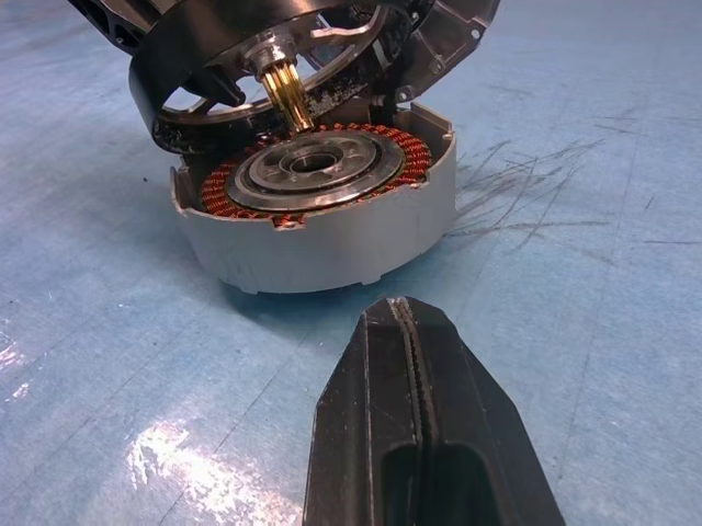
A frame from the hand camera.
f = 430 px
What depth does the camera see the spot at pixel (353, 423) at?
About 6.3 cm

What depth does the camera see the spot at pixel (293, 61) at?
About 14.1 cm

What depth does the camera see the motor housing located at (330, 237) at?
About 11.0 cm

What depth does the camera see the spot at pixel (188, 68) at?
About 11.0 cm

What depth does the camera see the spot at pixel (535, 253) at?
About 15.0 cm

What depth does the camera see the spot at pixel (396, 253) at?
About 12.0 cm

